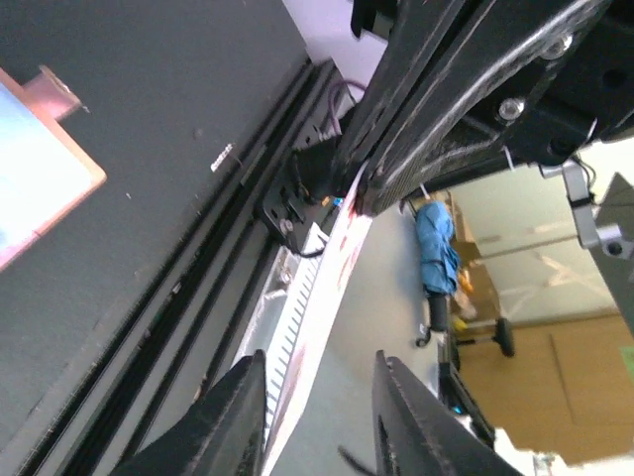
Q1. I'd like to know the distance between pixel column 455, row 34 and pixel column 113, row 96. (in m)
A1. ~0.261 m.

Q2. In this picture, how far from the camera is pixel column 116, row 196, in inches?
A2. ~10.0 in.

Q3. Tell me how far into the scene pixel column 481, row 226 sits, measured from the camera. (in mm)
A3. ~3448 mm.

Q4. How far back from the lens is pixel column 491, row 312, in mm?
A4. ~3649 mm.

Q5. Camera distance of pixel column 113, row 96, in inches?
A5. ~10.7 in.

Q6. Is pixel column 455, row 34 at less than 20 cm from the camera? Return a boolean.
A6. True

